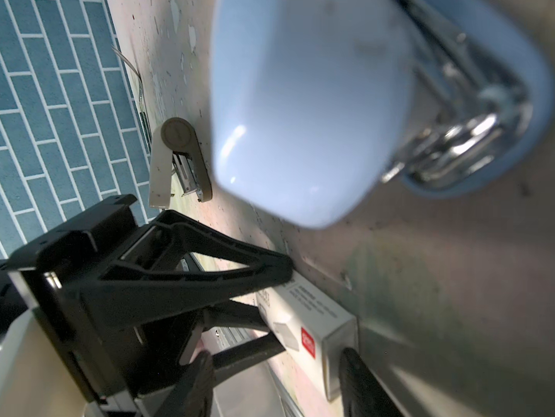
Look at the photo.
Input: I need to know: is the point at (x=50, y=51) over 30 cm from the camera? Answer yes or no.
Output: Yes
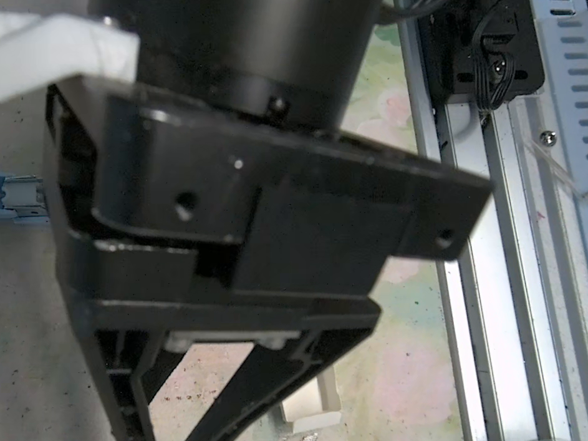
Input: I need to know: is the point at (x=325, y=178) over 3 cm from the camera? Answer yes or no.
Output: Yes
